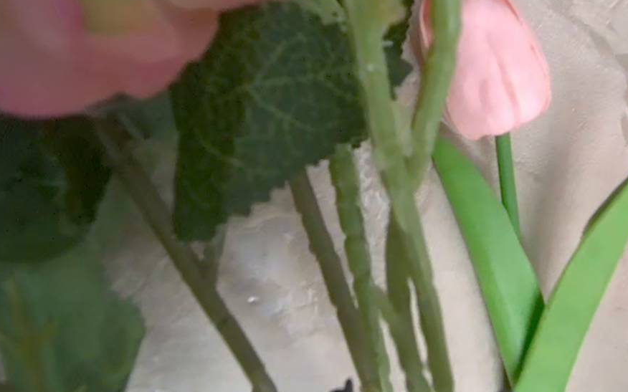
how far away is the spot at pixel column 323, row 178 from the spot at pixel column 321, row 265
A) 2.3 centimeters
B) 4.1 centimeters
A)
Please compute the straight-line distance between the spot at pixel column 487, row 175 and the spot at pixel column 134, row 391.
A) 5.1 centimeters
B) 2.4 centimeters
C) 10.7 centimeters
C)
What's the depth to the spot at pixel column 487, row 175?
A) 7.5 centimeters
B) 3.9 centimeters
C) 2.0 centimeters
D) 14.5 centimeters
D)
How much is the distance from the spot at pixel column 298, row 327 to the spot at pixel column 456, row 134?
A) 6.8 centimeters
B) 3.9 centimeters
A)
